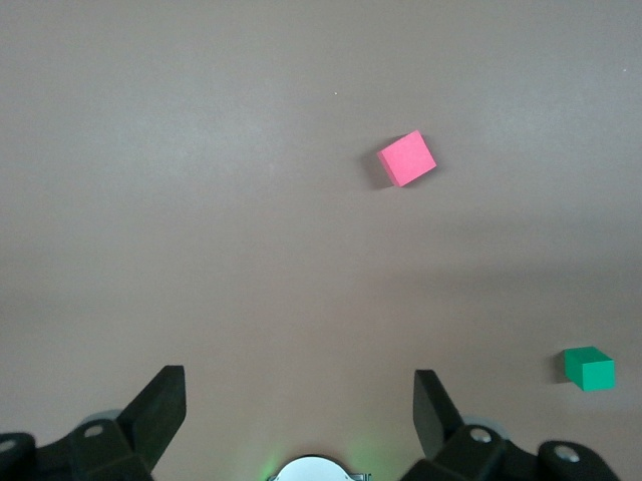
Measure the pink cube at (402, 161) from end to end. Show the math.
Real size ≈ 6.7 cm
Endpoints: (386, 171), (427, 147)
Size in pixels = sqrt((427 - 386)^2 + (171 - 147)^2) = 48 px
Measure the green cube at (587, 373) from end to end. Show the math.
Real size ≈ 7.3 cm
Endpoints: (587, 347), (587, 391)
Size in pixels = 391 - 347 = 44 px
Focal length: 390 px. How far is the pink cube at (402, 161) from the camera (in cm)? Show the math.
Depth = focal length * real size / size in pixels = 390 * 6.7 / 48 = 54.4 cm
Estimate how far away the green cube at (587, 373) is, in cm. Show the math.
Depth = focal length * real size / size in pixels = 390 * 7.3 / 44 = 64.7 cm
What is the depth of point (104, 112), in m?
0.612
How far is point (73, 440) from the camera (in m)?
0.101
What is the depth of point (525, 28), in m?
0.572
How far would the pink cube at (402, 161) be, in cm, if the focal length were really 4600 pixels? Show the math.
Depth = focal length * real size / size in pixels = 4600 * 6.7 / 48 = 642.1 cm
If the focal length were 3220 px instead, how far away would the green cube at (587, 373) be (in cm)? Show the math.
Depth = focal length * real size / size in pixels = 3220 * 7.3 / 44 = 534.2 cm
